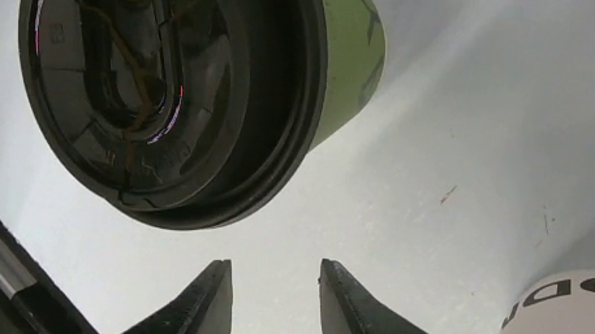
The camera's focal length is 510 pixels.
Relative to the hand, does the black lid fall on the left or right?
left
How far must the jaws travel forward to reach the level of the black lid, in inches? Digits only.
1
